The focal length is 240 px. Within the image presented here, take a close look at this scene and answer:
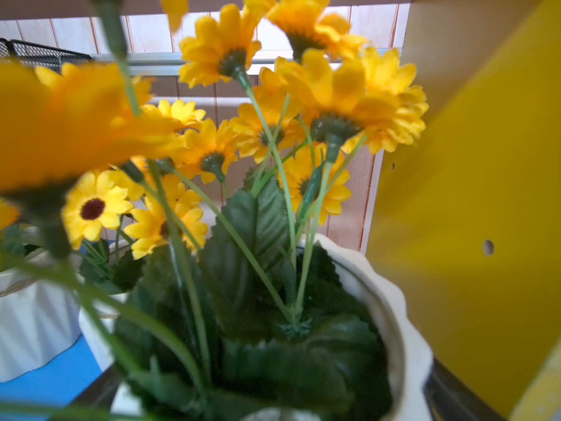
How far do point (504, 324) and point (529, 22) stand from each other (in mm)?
114

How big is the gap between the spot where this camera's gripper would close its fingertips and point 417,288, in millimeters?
131

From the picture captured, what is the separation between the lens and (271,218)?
0.086 metres

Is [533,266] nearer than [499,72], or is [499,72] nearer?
[533,266]

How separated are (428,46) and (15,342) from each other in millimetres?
374

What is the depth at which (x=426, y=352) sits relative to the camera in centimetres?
6.8

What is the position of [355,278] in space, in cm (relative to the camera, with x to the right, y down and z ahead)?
(2.7, 2.3, 8.7)

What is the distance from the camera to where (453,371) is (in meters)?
0.131

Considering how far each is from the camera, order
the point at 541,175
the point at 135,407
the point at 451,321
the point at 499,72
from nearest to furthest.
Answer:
the point at 135,407
the point at 541,175
the point at 499,72
the point at 451,321

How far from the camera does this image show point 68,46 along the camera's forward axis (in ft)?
1.277

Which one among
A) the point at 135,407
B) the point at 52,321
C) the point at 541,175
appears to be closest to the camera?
the point at 135,407

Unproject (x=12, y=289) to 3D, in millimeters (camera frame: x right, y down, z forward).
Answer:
(-192, 52, 164)

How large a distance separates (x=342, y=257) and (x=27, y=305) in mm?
230

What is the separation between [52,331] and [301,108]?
0.250 metres

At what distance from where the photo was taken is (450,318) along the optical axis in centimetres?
13.6

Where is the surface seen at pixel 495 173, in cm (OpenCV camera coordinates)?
(9.9, -1.6, 11.0)

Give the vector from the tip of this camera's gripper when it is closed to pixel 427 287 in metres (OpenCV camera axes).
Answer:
(0.102, -0.001, 0.067)

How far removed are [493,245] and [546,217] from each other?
0.087 ft

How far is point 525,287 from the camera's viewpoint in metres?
0.092

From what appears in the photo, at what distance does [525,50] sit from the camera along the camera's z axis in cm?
9.6

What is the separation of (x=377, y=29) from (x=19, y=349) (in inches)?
20.21

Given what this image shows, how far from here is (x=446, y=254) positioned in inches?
5.71

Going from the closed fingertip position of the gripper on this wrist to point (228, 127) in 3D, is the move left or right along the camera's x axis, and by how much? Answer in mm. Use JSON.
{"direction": "left", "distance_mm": 24}

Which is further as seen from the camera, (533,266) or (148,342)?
(533,266)

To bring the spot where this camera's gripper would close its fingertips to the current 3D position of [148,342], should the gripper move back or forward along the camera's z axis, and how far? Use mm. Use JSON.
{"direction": "back", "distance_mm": 36}

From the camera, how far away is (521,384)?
9.1 cm

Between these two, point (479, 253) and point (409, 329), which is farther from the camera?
point (479, 253)
